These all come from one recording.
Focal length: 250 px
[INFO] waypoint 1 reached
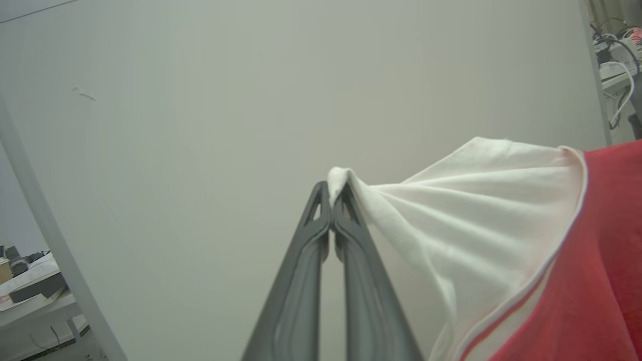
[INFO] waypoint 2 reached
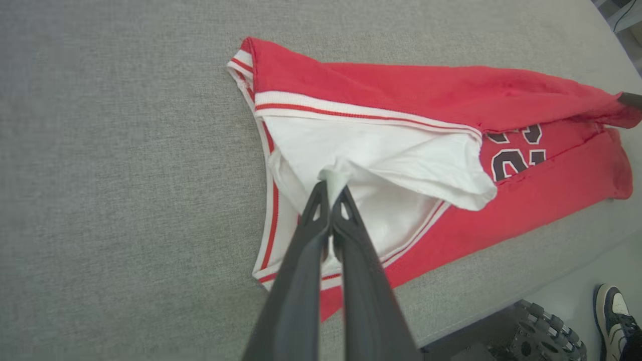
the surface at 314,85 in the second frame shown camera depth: 7.1 inches.
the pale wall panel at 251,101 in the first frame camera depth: 15.2 inches.
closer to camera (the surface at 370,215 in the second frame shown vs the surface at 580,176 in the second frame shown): The surface at 370,215 in the second frame shown.
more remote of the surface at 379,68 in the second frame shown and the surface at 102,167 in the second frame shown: The surface at 379,68 in the second frame shown.
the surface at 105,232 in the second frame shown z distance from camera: 5.7 inches.
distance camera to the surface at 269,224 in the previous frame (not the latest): 16.6 inches.
